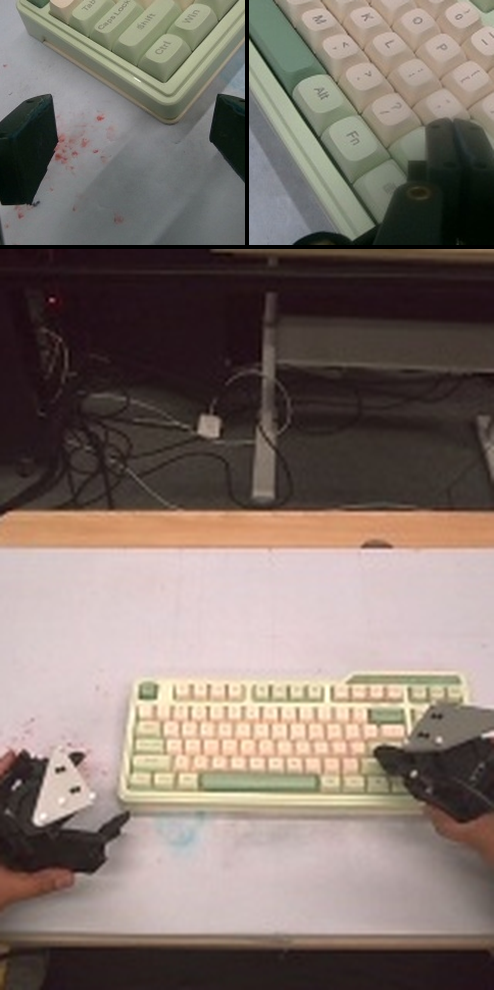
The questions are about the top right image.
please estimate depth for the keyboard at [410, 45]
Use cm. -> ~14.2 centimeters
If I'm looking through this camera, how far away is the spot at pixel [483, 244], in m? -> ~0.076 meters
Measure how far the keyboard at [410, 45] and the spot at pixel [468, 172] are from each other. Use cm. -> ~8.3 centimeters
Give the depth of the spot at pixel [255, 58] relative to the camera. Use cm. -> ~14.5 centimeters
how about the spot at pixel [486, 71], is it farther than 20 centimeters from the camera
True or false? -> false
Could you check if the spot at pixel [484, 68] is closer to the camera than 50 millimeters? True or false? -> false
